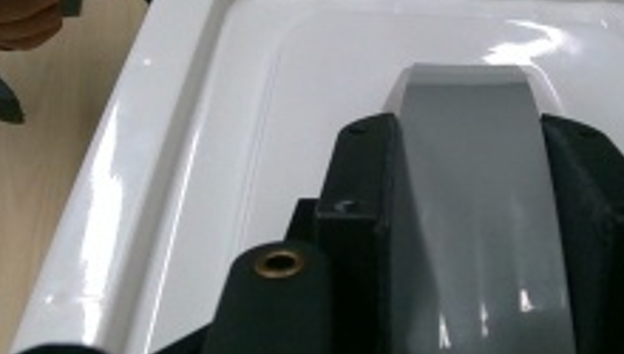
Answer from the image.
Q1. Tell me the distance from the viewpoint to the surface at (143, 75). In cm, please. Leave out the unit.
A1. 14.7

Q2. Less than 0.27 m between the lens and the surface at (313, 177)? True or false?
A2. True.

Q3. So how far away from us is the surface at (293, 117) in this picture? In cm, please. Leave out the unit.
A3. 13.9

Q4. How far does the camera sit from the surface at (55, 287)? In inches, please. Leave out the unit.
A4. 4.0

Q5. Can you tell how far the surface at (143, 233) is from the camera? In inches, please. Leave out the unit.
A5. 4.4

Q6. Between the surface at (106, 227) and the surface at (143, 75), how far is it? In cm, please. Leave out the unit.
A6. 5.0

